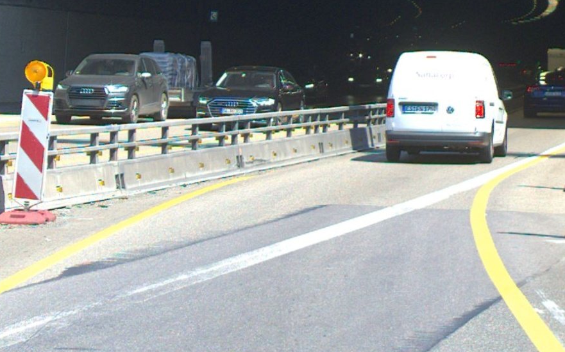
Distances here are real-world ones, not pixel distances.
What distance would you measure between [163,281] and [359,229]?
17.2 feet

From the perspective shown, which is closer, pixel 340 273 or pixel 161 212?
pixel 340 273

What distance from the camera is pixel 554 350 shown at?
481 inches

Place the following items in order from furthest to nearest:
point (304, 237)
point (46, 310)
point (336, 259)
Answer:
1. point (304, 237)
2. point (336, 259)
3. point (46, 310)

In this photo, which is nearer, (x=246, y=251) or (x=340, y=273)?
(x=340, y=273)

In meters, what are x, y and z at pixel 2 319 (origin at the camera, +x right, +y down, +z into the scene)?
(-1.63, 0.84, 12.78)

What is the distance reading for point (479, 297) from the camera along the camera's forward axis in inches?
582

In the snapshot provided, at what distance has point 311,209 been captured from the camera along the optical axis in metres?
23.2

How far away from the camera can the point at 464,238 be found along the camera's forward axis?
19580 mm

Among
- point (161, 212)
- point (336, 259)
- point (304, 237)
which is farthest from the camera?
point (161, 212)

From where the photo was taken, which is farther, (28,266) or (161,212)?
(161,212)

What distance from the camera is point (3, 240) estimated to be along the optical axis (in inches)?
724

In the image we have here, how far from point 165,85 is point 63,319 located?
136 feet

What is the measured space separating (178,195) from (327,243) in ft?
20.2

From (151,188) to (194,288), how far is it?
10.8 meters

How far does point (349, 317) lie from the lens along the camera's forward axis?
527 inches

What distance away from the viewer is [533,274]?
16.2 m

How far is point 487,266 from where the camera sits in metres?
16.8

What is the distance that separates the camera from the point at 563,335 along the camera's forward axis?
13273mm

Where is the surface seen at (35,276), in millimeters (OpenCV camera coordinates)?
(-1737, 707, 15422)

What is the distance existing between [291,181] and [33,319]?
1519cm

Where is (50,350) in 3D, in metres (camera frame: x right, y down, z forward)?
(-1.23, 0.92, 11.62)

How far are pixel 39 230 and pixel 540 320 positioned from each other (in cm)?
701
